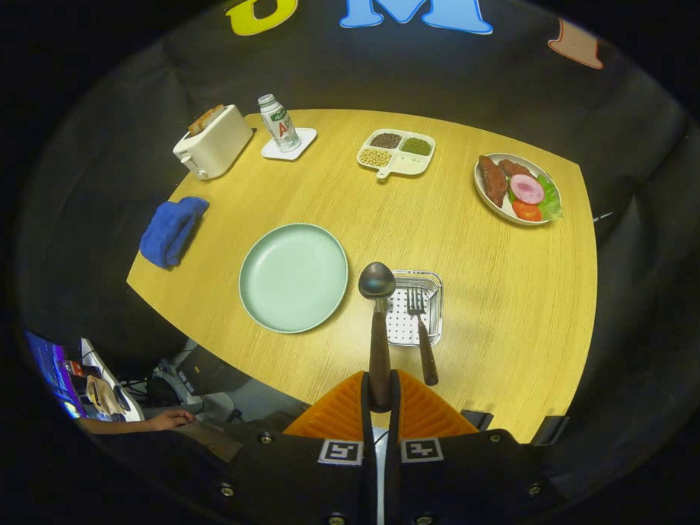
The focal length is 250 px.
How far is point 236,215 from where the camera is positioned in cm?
53.2

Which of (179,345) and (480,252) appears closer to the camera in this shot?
(480,252)

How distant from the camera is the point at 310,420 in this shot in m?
0.08

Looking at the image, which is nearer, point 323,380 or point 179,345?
point 323,380

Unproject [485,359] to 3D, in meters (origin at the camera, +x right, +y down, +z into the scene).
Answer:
(0.208, 0.172, 0.317)

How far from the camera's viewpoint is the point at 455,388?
1.016 ft

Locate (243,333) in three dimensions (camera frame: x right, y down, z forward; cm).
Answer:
(-20.1, 14.6, 41.5)

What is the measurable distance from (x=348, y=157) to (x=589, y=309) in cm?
63.8

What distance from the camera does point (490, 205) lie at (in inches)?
15.69

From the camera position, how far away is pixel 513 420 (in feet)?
0.85

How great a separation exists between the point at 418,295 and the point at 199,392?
1.10 meters

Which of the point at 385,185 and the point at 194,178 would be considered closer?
the point at 385,185

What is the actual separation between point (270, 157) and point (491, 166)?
53.1 cm

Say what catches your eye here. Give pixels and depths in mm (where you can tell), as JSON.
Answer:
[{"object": "table", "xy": [491, 297], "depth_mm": 355}, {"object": "blue cloth", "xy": [172, 230], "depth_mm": 474}, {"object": "fork", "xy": [422, 328]}, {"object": "green plate", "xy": [294, 277], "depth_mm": 436}, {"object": "wire cutlery holder", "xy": [432, 286]}, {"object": "spoon", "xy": [377, 313]}]

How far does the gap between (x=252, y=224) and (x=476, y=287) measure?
1.529 feet

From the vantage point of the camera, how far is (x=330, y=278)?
0.42m

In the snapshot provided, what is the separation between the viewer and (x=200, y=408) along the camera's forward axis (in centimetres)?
112.2

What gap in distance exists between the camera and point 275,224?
1.631 feet
